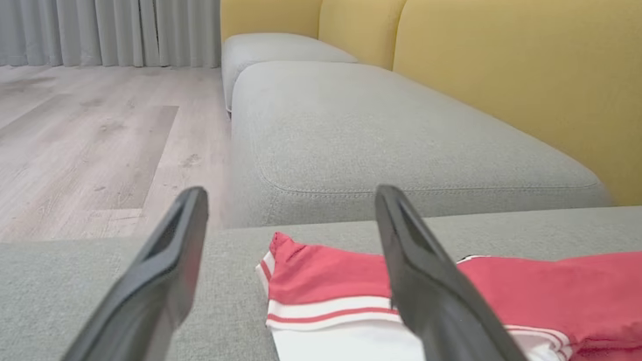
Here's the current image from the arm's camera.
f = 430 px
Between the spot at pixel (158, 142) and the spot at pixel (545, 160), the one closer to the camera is the spot at pixel (545, 160).
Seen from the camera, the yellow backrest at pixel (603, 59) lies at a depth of 29.3in.
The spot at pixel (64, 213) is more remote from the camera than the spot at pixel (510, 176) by 18.5in.
